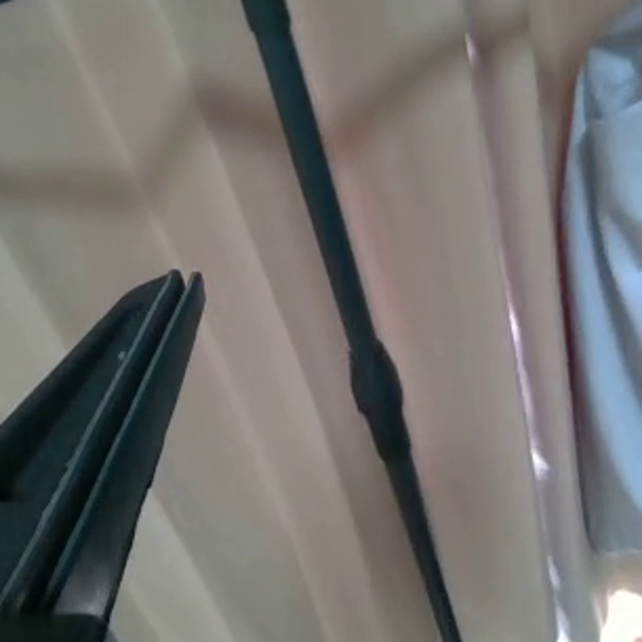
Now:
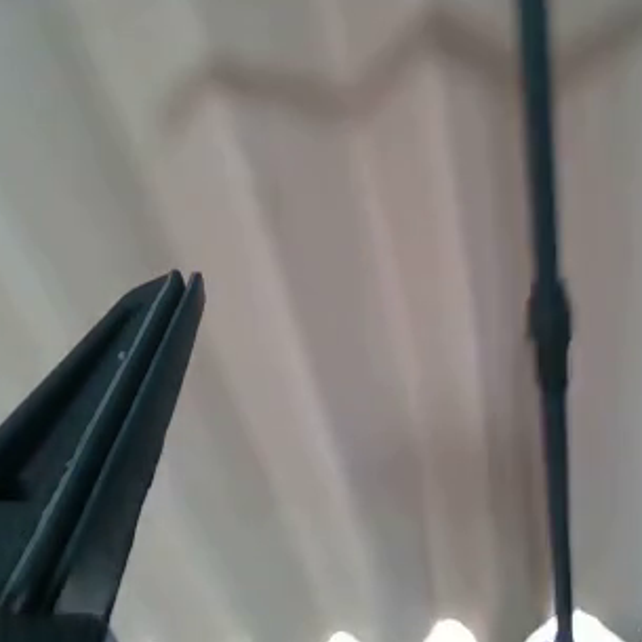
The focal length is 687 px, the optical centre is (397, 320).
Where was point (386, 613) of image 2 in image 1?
out of view
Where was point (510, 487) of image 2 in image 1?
[390, 553]
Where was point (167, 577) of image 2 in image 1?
out of view
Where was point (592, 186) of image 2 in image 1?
[406, 237]
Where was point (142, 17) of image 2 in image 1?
out of view
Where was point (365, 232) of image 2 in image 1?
hidden
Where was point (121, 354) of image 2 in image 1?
on the gripper
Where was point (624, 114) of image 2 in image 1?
[420, 163]
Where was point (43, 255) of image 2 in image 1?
out of view
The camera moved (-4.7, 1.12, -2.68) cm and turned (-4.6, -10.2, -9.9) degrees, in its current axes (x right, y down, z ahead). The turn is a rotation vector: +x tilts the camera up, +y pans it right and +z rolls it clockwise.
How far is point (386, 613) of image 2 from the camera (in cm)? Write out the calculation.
Match in image 1: out of view, so can't triangulate
Estimated depth ~ 101.8 cm
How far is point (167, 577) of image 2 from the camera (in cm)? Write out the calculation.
Match in image 1: out of view, so can't triangulate
Estimated depth ~ 99.4 cm
